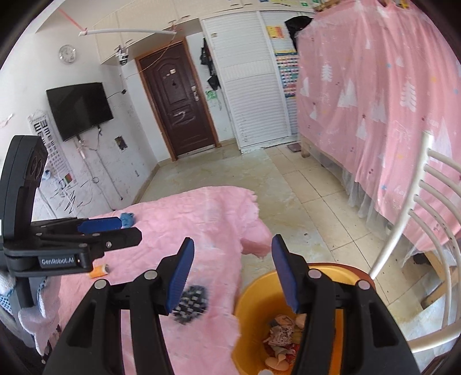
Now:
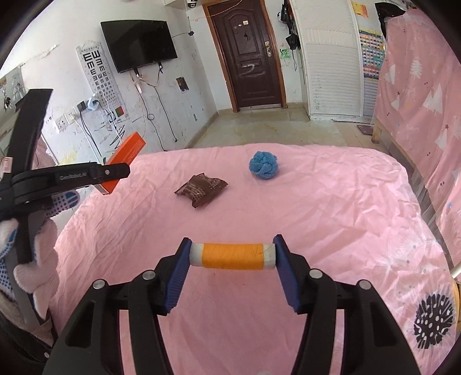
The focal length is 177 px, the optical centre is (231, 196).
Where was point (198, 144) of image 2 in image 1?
[143, 199]
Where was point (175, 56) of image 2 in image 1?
[111, 117]
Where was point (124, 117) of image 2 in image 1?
[73, 183]
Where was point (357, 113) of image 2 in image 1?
[285, 134]
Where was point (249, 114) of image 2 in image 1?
[187, 160]
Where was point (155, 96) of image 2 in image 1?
[97, 160]
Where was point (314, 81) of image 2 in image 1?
[238, 115]
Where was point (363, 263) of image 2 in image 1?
[148, 266]
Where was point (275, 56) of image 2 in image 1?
[202, 99]
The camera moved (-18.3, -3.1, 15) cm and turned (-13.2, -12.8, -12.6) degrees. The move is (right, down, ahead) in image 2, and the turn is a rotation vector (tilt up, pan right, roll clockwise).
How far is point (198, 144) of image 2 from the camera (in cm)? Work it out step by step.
Match in image 1: (143, 199)
Lens distortion: too large to triangulate
Depth ≈ 212.5 cm
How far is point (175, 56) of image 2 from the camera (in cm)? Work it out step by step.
Match in image 1: (111, 117)
Lens distortion: too large to triangulate
Depth ≈ 145.8 cm
